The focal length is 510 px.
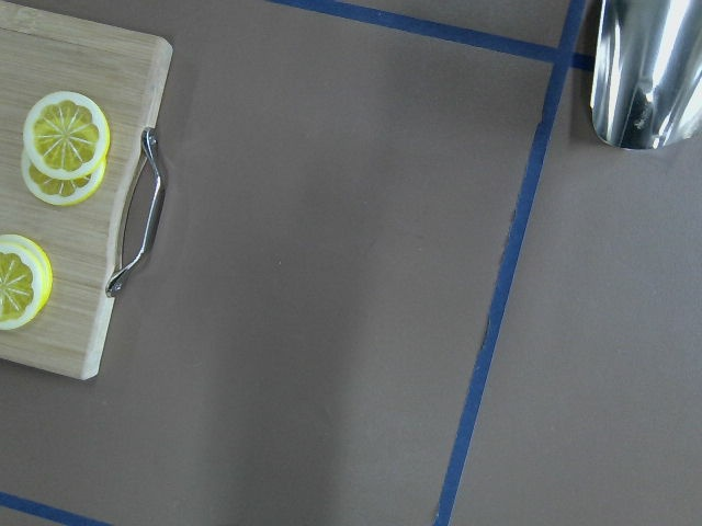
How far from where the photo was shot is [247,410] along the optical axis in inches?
14.06

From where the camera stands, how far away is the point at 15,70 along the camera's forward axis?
347 mm

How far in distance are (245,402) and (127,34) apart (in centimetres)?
26.5

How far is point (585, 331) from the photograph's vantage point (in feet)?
1.119

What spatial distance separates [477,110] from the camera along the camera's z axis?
13.49 inches

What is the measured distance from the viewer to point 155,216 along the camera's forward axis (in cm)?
35.6

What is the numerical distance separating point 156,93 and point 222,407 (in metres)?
0.222

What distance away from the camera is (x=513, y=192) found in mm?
342

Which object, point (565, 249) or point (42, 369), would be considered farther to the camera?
point (42, 369)

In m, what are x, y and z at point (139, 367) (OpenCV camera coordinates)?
(-0.151, 0.076, 0.361)

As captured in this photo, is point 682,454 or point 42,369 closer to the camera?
point 682,454

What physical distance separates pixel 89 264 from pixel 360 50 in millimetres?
236

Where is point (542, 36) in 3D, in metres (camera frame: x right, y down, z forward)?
(0.127, -0.151, 0.339)

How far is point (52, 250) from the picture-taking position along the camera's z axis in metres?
0.347

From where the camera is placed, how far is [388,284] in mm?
349

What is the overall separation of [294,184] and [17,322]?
0.209m

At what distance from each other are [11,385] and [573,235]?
411 mm

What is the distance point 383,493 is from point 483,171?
0.762 ft

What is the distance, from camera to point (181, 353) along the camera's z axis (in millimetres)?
359

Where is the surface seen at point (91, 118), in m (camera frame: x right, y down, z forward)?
(-0.173, -0.095, 0.337)
